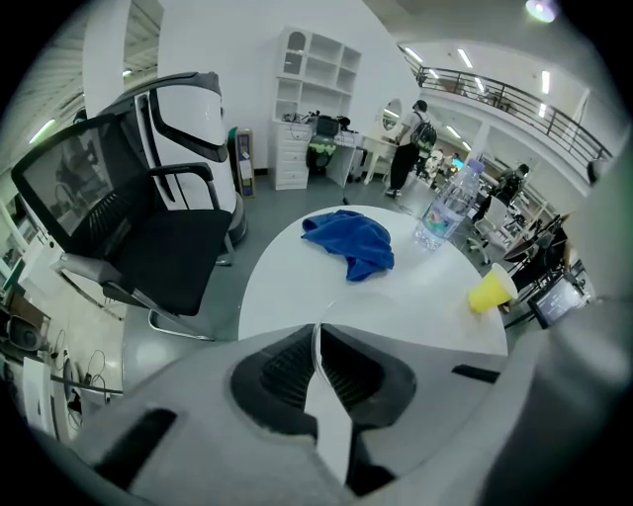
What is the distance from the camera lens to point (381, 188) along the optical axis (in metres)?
2.392

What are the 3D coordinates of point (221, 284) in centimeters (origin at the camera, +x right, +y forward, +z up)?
(-58.3, 81.6, -20.1)

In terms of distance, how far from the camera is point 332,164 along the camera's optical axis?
6.906ft

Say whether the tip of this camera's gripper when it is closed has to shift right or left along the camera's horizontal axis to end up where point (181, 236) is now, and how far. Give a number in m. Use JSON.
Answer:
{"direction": "left", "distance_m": 0.529}

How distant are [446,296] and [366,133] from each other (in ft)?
9.219

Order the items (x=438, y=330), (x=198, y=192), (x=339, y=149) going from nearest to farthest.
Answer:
(x=438, y=330) → (x=198, y=192) → (x=339, y=149)

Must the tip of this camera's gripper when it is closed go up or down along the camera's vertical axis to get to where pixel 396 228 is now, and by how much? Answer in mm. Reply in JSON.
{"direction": "up", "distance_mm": 103}

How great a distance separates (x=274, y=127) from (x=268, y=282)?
5.811 ft

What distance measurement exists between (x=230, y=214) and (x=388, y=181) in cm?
289.5

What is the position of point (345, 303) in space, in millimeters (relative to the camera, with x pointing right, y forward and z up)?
(35, 168, -62)

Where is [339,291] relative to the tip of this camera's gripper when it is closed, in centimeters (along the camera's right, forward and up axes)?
(2.1, 7.0, 0.4)

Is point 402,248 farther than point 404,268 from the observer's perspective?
Yes

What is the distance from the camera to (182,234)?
1.534 ft

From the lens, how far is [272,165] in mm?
1619

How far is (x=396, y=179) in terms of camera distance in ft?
6.835

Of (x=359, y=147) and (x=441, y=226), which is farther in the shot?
(x=359, y=147)

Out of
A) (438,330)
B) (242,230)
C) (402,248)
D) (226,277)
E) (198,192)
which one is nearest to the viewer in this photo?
(438,330)

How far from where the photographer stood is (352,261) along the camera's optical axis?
7.84 inches

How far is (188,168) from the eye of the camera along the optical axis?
17.53 inches

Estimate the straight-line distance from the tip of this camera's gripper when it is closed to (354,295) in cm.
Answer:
7.9

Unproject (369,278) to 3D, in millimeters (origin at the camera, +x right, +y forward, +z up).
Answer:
(74, 201, -38)

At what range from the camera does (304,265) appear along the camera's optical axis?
0.198 m

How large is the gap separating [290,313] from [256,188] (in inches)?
71.64

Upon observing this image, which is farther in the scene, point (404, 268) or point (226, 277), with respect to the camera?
point (226, 277)

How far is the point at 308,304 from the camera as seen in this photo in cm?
16.3

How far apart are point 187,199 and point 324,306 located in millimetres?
864

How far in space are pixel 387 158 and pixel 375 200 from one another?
0.922 metres
